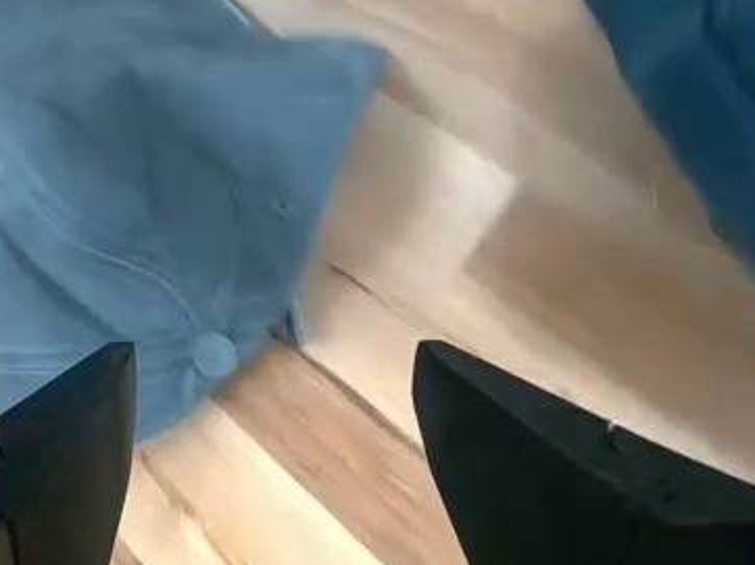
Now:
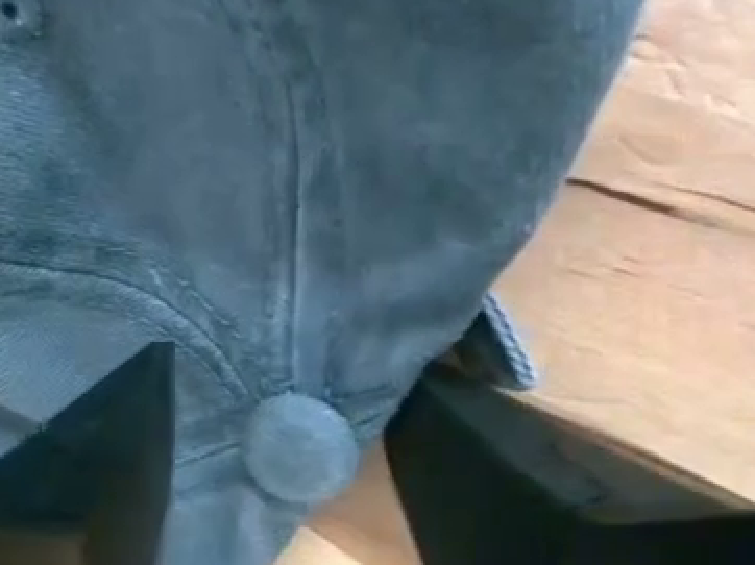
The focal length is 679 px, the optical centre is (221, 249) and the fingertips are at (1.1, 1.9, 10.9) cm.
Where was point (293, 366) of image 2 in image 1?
[219, 321]
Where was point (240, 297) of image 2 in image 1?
[202, 291]
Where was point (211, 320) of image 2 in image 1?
[188, 297]
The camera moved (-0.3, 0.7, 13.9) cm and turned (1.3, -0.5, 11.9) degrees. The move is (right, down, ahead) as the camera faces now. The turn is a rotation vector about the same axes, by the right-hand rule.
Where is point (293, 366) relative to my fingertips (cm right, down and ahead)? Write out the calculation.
Same point in image 1: (219, 321)
Lens distortion: small
Corrected for the turn = (219, 321) rotated by (-1.3, 0.5, -11.9) degrees = (241, 335)
Disparity in x = 241 - 293 = -52 px
Pixels from centre = 241 - 221 = 20 px
Depth = (focal length * move right - pixels from centre * move ahead) / disparity = (679 * (-0.3) - 20 * 13.9) / (-52) = (-203.7 - 278) / (-52) = -481.7 / (-52) = 9.3 cm
Right of the camera = (x - centre x) * depth / focal length = (293 - 221) * 9.3 / 679 = 1.0 cm
Down from the camera = (y - centre y) * depth / focal length = (366 - 249) * 9.3 / 679 = 1.6 cm
Offset = (right, down, depth) - fingertips = (1.0, 1.6, 9.3) - (1.1, 1.9, 10.9) = (-0.1, -0.3, -1.6) cm
Between the fingers? yes
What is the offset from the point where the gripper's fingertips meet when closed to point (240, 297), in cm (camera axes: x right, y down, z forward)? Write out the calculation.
Same point in image 1: (202, 291)
Lens distortion: too large to triangulate
Depth by eye ~ 9.4 cm
Right of the camera = (x - centre x) * depth / focal length = (240 - 221) * 9.4 / 679 = 0.3 cm
Down from the camera = (y - centre y) * depth / focal length = (297 - 249) * 9.4 / 679 = 0.7 cm
Offset = (right, down, depth) - fingertips = (0.3, 0.7, 9.4) - (1.1, 1.9, 10.9) = (-0.8, -1.2, -1.5) cm
Between the fingers? maybe
